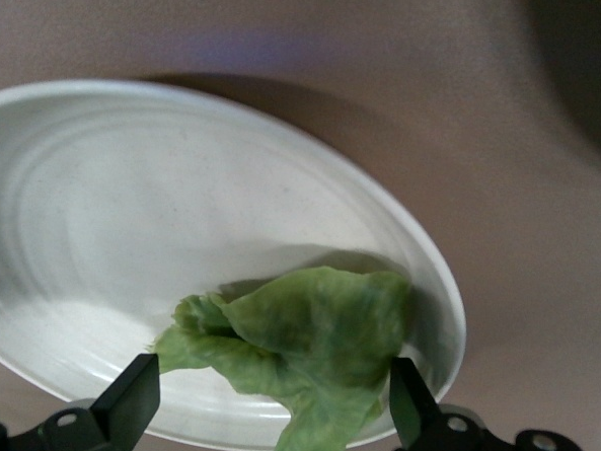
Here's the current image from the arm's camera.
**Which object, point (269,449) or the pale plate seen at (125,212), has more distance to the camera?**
point (269,449)

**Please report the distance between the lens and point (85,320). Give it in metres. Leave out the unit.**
0.184

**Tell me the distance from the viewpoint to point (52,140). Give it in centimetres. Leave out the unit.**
11.8

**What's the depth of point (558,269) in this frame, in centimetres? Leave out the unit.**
13.4

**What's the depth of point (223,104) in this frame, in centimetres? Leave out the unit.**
8.6

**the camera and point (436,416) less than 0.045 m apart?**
No

